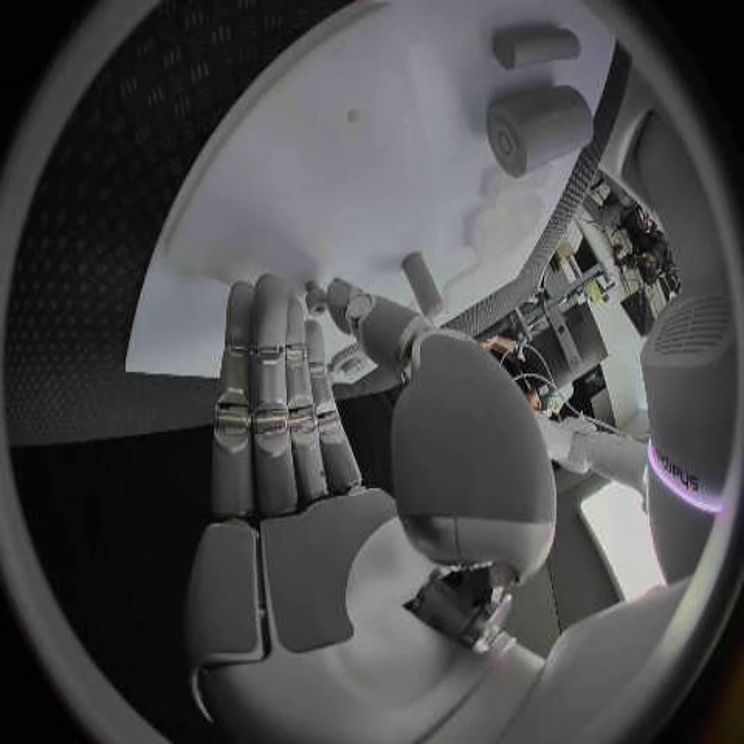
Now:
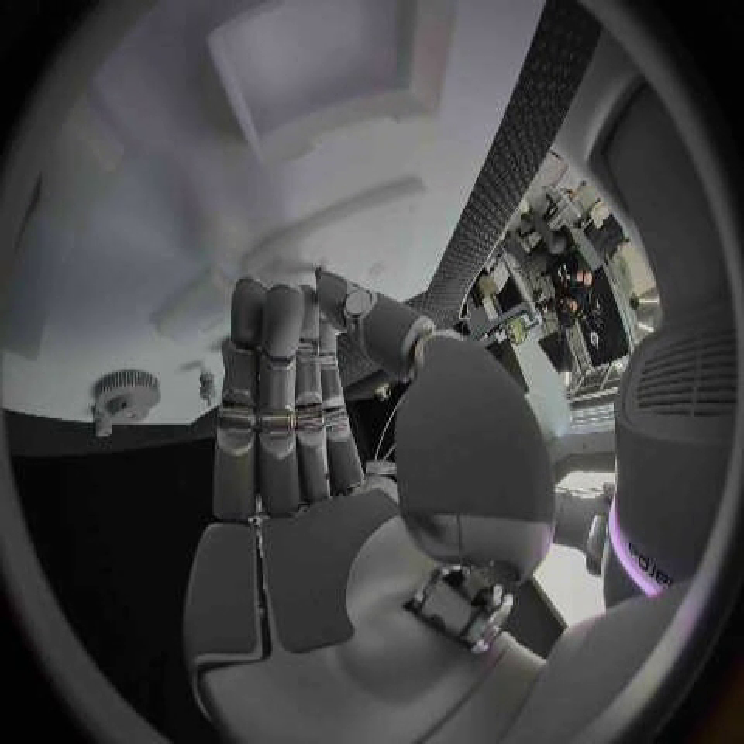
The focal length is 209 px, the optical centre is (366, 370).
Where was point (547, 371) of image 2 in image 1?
[630, 336]
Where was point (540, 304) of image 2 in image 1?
[619, 261]
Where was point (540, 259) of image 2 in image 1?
[613, 211]
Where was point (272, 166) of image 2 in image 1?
[471, 249]
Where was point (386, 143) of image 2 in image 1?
[510, 231]
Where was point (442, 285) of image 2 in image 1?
[526, 271]
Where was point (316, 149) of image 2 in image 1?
[487, 242]
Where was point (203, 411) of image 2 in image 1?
[366, 372]
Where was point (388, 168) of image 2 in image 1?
[508, 238]
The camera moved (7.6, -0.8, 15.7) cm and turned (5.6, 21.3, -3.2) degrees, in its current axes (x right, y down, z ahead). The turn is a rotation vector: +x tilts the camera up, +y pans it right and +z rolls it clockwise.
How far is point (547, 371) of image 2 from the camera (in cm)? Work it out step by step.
Match in image 1: (630, 336)
Lens distortion: too large to triangulate
Depth by eye ≈ 269.4 cm
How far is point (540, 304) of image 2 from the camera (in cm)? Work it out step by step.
Match in image 1: (619, 261)
Lens distortion: too large to triangulate
Depth by eye ≈ 201.3 cm
